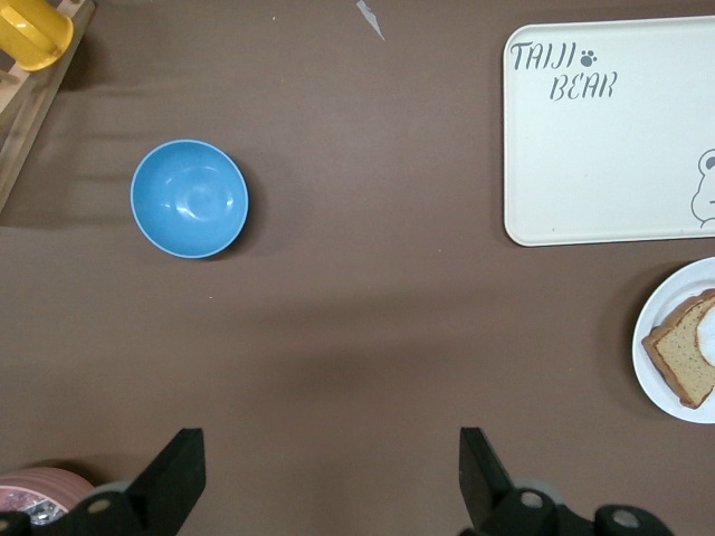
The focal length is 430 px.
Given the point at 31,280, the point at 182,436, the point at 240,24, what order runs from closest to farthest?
the point at 182,436 < the point at 240,24 < the point at 31,280

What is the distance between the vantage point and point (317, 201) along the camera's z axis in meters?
0.545

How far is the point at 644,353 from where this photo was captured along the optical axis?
55.6 cm

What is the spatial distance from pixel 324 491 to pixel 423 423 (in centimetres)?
16.9

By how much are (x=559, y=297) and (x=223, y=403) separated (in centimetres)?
46.6

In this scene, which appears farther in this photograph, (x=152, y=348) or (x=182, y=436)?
(x=152, y=348)

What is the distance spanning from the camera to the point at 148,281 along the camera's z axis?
555mm

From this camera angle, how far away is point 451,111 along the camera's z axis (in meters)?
0.532

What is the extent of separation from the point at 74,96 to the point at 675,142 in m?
0.748

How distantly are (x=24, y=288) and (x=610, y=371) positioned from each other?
2.563 ft

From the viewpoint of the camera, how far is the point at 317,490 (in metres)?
0.596

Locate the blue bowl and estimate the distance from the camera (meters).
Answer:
(188, 198), 0.531 meters

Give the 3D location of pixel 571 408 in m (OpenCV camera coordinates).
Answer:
(0.287, 0.184, 0.585)

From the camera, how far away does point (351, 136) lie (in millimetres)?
535

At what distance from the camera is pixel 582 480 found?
59.9 cm

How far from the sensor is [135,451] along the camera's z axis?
0.586 metres

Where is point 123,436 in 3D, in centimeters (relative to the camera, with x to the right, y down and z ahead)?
(-32.3, 22.2, 58.2)
